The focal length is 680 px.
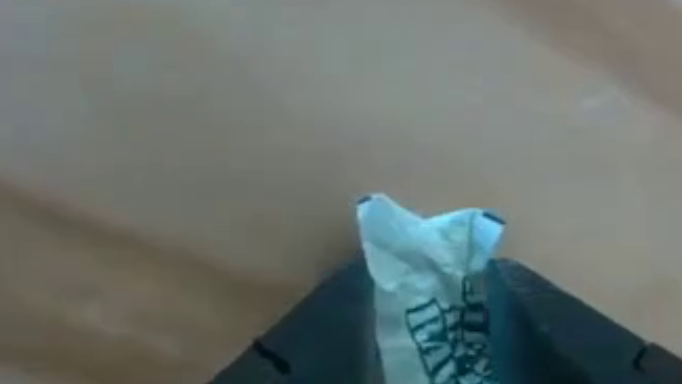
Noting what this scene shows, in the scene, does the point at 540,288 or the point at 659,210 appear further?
the point at 659,210

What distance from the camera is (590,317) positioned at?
8.2 cm

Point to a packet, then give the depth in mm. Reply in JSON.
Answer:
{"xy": [435, 332], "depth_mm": 97}

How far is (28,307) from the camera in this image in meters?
0.095

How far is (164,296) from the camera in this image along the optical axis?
99 millimetres

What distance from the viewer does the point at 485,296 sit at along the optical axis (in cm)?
10.4

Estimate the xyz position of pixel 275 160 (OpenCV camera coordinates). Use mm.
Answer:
(-9, -5, 99)

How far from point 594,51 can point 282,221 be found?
0.185 ft

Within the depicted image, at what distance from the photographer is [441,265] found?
0.322 feet

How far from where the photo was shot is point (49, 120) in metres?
0.093

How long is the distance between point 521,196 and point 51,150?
0.228 feet

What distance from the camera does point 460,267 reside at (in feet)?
0.324

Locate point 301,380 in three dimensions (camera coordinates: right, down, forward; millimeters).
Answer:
(-4, 18, 67)

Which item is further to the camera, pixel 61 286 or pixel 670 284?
pixel 670 284

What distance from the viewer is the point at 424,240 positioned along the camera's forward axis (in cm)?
9.9
